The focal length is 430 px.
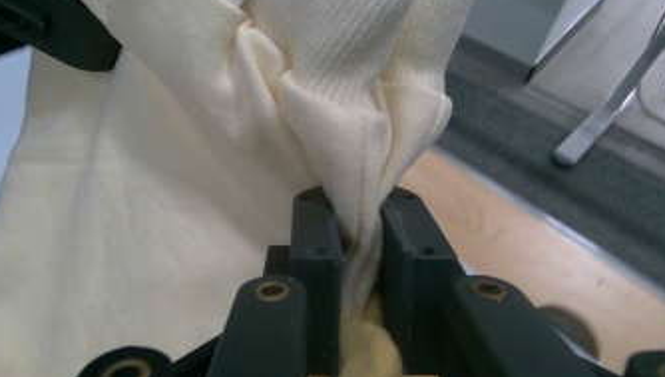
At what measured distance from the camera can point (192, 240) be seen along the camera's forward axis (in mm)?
126

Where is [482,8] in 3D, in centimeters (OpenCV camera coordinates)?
(50.1, -60.0, 147.8)

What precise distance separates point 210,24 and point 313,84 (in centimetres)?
2.8

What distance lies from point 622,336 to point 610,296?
0.104 ft

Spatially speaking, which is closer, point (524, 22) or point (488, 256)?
point (488, 256)

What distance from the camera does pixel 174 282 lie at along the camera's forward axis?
0.125 m

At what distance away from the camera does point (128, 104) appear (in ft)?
0.445

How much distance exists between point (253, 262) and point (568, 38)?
1.992 metres

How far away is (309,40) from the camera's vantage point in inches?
3.38

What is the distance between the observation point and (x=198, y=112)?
0.332 feet

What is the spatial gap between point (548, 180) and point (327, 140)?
1.344m

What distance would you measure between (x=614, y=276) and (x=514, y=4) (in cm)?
130.2

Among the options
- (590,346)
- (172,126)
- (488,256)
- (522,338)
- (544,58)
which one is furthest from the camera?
(544,58)

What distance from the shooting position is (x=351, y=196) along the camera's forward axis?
8.8 cm

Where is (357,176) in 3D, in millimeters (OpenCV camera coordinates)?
(5, -2, 87)

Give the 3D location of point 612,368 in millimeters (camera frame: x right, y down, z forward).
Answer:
(191, 122, 300)

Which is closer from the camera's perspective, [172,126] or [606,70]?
[172,126]

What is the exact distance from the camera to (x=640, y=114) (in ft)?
4.954

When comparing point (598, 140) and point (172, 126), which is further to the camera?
point (598, 140)

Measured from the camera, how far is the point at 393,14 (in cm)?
8.2

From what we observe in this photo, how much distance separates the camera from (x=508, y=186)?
4.103ft

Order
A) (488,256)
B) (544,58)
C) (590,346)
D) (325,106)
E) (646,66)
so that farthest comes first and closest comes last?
(544,58) > (646,66) > (488,256) > (590,346) > (325,106)

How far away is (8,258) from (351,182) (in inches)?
5.71
